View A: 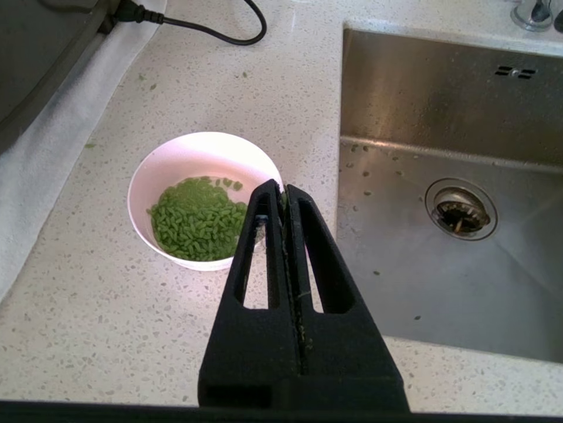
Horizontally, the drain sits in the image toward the right.
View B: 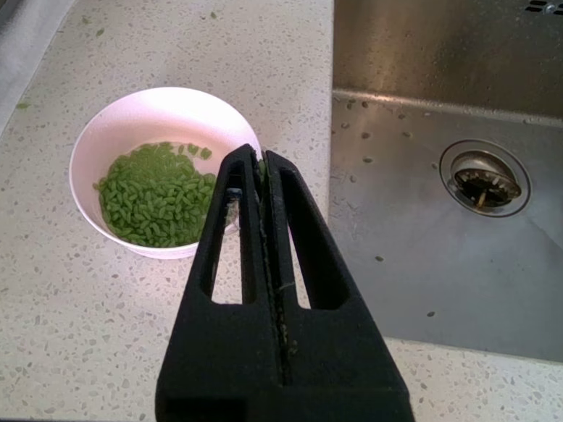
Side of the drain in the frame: right.
